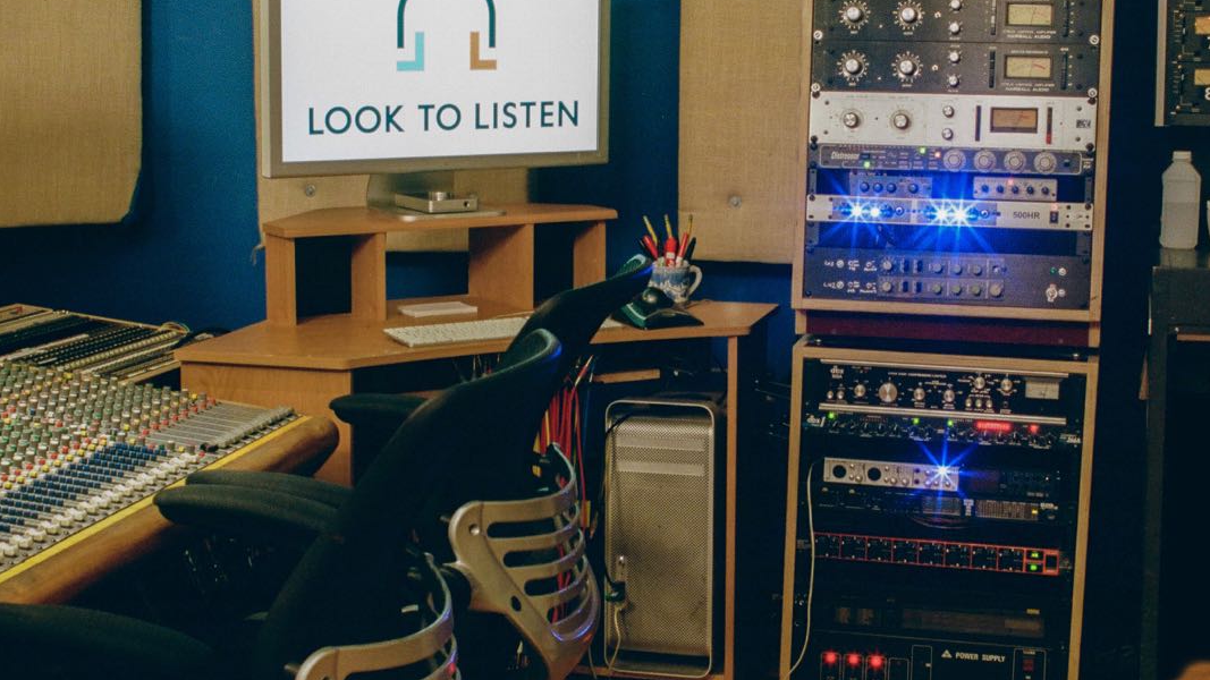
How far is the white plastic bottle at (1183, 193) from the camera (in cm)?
369.1
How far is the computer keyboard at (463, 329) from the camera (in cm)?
343.8
